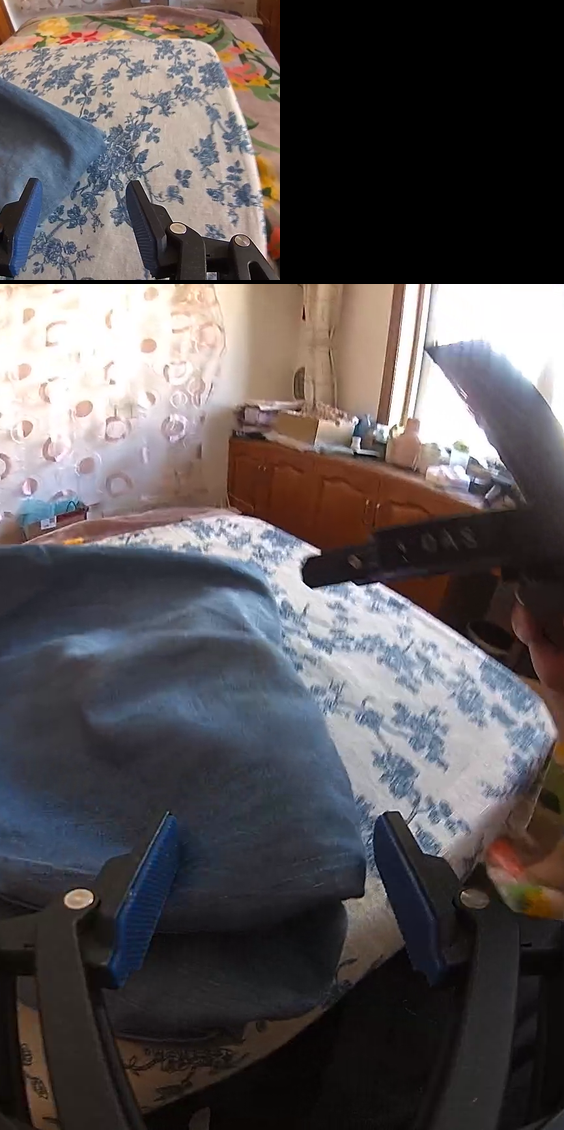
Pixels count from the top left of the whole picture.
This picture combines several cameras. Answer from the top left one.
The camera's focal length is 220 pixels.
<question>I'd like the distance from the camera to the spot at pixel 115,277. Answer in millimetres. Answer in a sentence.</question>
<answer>Measured from the camera, the spot at pixel 115,277 is 147 millimetres away.</answer>
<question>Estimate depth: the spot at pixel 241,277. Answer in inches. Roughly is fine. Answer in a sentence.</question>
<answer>The camera is separated from the spot at pixel 241,277 by 2 inches.</answer>
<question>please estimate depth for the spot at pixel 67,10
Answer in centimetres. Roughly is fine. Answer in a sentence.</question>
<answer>From the viewpoint of this photo, the spot at pixel 67,10 is 180 centimetres away.</answer>
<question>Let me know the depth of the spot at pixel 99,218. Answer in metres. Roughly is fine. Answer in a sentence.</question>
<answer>The z-distance from the camera to the spot at pixel 99,218 is 0.18 metres.</answer>
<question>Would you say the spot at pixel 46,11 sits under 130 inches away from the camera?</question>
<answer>yes</answer>
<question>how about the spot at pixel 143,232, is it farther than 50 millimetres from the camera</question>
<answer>yes</answer>
